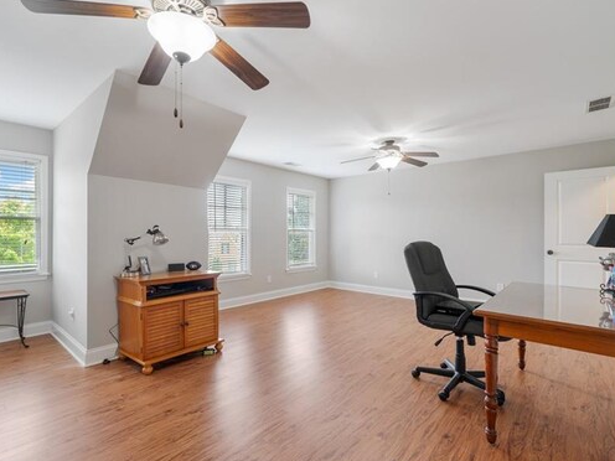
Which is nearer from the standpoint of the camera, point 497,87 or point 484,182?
point 497,87

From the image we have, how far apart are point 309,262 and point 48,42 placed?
561 cm

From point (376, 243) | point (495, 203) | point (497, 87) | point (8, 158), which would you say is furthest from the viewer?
point (376, 243)

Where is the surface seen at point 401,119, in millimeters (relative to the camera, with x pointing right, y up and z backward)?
(1000, 1204, -3619)

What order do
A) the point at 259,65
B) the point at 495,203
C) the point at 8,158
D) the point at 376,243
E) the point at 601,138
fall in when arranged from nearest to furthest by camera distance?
1. the point at 259,65
2. the point at 8,158
3. the point at 601,138
4. the point at 495,203
5. the point at 376,243

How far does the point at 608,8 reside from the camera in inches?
72.9

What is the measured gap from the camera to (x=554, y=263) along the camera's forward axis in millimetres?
4674

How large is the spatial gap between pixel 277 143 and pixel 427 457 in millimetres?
3705

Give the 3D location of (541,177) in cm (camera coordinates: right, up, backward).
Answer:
(340, 78, -504)

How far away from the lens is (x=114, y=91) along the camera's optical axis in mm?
2592

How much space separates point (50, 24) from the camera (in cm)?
186

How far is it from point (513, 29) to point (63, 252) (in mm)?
4438

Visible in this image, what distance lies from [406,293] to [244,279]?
2.99 meters

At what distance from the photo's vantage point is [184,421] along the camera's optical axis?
85.9 inches

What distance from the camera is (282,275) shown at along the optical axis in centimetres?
632

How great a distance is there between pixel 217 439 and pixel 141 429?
1.67 feet

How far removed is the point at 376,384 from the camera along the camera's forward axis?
2.77 meters

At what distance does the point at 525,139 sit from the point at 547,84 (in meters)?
1.89

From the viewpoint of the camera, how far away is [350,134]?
4.12 meters

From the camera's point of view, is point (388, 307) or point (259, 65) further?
point (388, 307)

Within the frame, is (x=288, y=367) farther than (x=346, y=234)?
No

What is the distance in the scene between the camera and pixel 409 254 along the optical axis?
2.82 metres

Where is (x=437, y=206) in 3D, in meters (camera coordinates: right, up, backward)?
(2.27, 0.44, -6.00)
